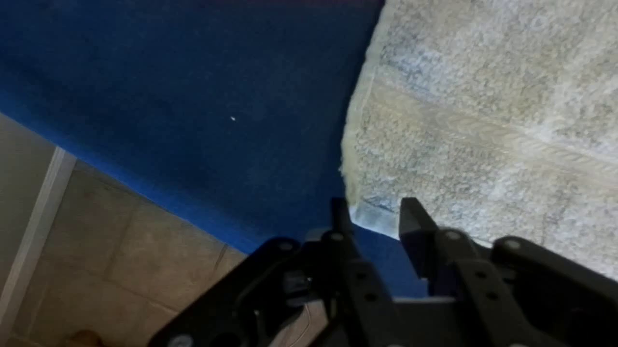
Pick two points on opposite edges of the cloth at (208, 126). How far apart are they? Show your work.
True size ≈ 15.2 cm
Endpoints: (26, 126), (343, 126)
Size in the image = 343 − 26 = 317 px
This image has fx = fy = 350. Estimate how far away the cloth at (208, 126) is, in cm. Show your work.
Depth = focal length × true size ÷ size in the image = 350 × 15.2 ÷ 317 = 16.8 cm
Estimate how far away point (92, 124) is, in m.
0.17
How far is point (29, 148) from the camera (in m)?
0.92
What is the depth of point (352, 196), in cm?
17.8
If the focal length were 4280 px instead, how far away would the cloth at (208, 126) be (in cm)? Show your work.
Depth = focal length × true size ÷ size in the image = 4280 × 15.2 ÷ 317 = 205.2 cm
